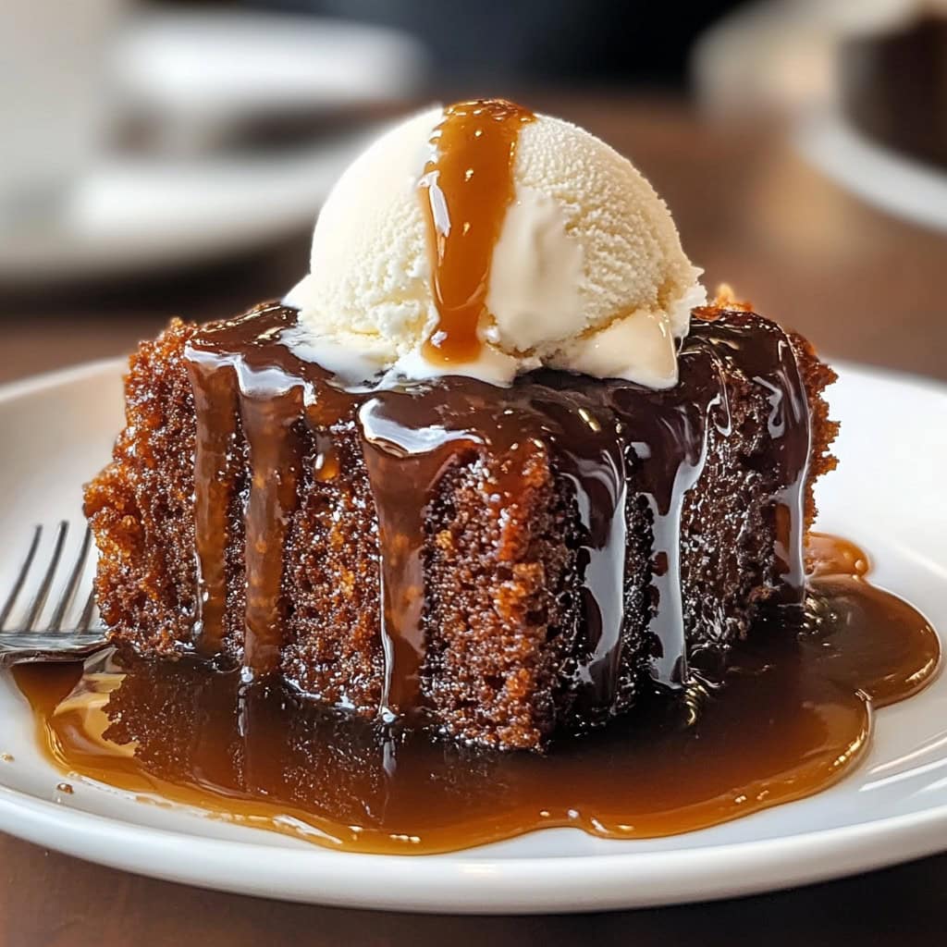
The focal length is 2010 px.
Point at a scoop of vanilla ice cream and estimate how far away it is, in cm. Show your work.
Pixel: (541, 264)
Edges: (313, 259), (700, 273)
Apparent size = sqrt((700 - 313)**2 + (273 - 259)**2) = 387 px
Real size ~ 5.3 cm
Distance from the camera = focal length * real size / apparent size = 2010 * 5.3 / 387 = 27.5 cm
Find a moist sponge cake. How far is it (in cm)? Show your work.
Pixel: (461, 525)
Edges: (91, 525), (813, 514)
Apparent size = sqrt((813 - 91)**2 + (525 - 514)**2) = 722 px
Real size ~ 9.7 cm
Distance from the camera = focal length * real size / apparent size = 2010 * 9.7 / 722 = 27.0 cm
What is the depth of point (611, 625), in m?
0.264
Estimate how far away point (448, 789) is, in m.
0.254
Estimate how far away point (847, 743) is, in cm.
25.9
